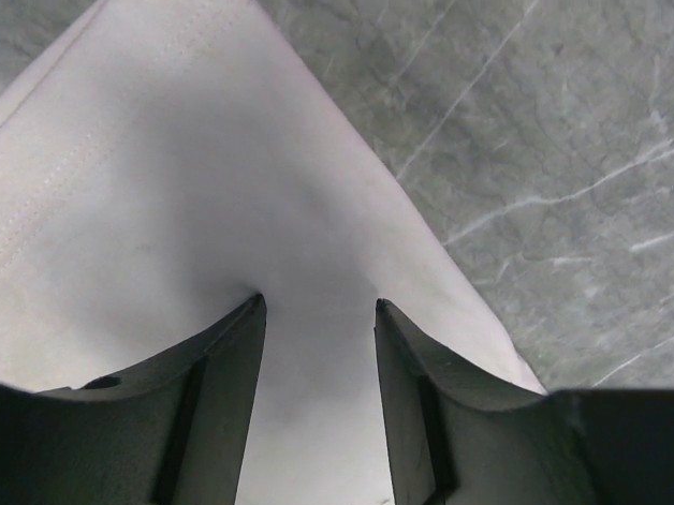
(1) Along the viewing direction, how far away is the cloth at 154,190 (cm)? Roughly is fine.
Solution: Looking through the camera, the cloth at 154,190 is about 13cm away.
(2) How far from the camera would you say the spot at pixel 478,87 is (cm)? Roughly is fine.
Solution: The range from the camera to the spot at pixel 478,87 is 14cm.
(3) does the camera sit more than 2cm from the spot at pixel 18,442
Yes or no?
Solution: yes
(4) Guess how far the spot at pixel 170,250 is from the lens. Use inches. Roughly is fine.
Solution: The spot at pixel 170,250 is at a depth of 5in.
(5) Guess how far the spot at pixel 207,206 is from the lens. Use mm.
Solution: The distance from the camera to the spot at pixel 207,206 is 134mm.
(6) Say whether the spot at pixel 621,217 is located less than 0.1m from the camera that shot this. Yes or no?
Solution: no
